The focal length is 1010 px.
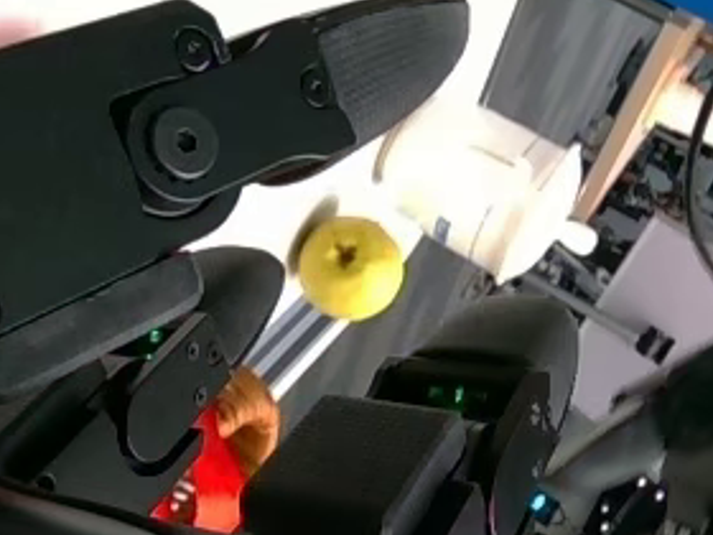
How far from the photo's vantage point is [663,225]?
5.640 ft

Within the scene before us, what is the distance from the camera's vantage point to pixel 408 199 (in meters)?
0.602

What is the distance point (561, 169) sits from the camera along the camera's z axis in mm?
570

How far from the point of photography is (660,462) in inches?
11.62

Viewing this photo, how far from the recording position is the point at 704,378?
0.984 feet

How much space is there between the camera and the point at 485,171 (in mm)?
570

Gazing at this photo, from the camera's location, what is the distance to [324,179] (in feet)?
1.805
